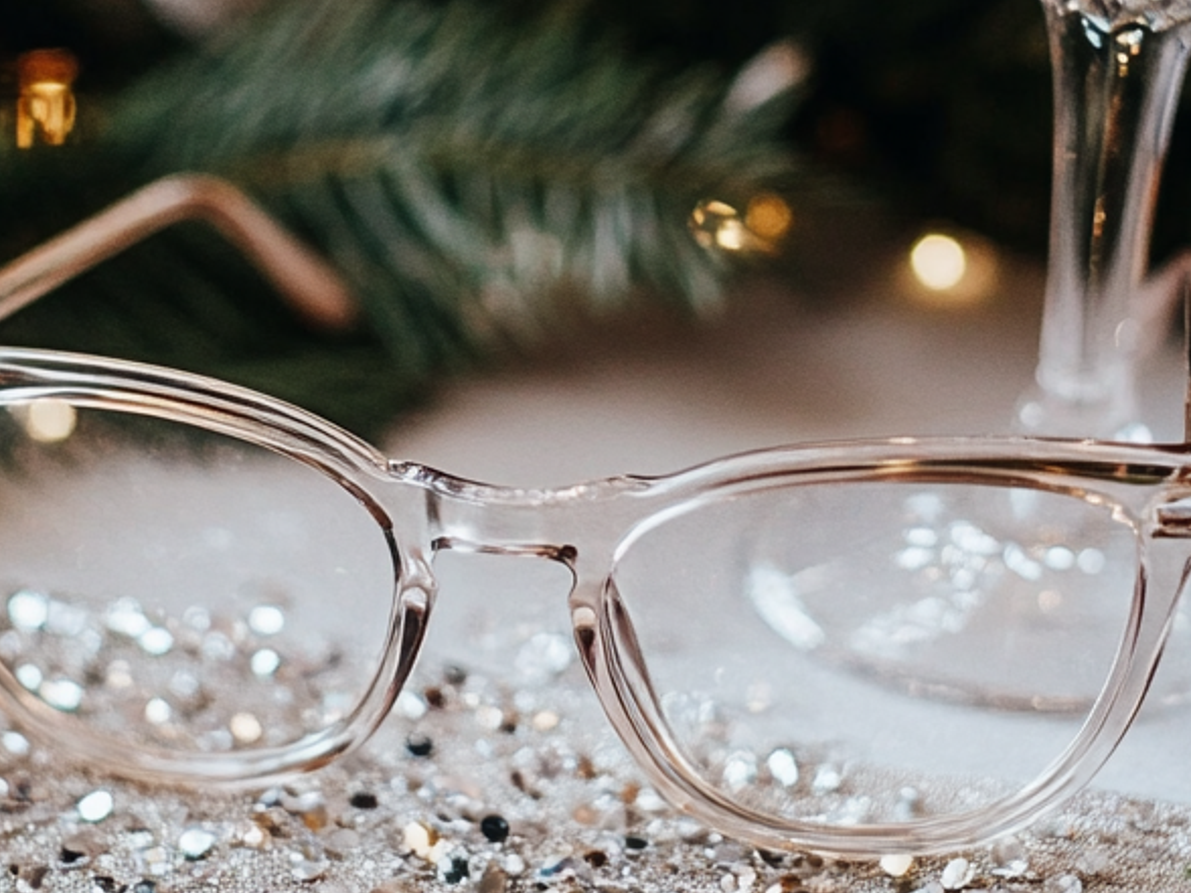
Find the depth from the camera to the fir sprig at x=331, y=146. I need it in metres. Roughly 0.374 meters
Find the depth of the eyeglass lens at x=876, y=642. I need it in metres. Roughly 0.312 meters
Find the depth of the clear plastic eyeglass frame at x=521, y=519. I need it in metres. Roughly 0.290 meters
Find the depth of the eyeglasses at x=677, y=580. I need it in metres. Roughly 0.298 meters
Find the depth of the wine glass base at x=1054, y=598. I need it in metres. Roughly 0.314 meters
